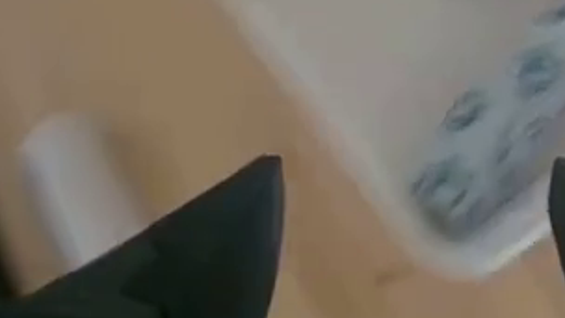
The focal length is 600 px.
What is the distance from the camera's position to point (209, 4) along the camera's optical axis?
50.2 centimetres

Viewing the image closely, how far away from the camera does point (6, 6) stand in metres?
0.543

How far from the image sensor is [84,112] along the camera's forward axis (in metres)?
0.505

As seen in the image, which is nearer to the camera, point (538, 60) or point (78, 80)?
point (538, 60)

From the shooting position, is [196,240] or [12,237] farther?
[12,237]

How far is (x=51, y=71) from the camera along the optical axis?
0.520 m

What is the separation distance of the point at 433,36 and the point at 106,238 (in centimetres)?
27.1

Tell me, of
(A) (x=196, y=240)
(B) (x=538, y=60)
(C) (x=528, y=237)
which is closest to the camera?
(A) (x=196, y=240)

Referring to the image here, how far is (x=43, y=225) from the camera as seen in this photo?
1.607ft

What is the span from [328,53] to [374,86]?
0.045m

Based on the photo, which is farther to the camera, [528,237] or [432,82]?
[432,82]

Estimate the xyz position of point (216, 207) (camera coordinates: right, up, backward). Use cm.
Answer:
(-0.9, -0.6, -8.8)

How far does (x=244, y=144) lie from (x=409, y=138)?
0.124 m

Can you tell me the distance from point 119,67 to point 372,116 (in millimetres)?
209

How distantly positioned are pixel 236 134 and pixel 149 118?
72 millimetres

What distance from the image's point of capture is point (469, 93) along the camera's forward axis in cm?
33.7

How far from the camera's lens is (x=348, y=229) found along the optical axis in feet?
1.435

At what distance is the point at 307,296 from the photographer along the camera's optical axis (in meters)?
0.434

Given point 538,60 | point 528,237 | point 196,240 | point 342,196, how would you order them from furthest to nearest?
point 342,196 → point 538,60 → point 528,237 → point 196,240

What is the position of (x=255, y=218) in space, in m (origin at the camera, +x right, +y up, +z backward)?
(-0.004, -0.009, -0.095)

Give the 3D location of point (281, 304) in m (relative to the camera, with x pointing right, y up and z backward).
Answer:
(0.001, -0.099, -0.438)

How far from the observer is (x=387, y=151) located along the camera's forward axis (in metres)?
0.438

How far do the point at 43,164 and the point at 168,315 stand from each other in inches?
16.03
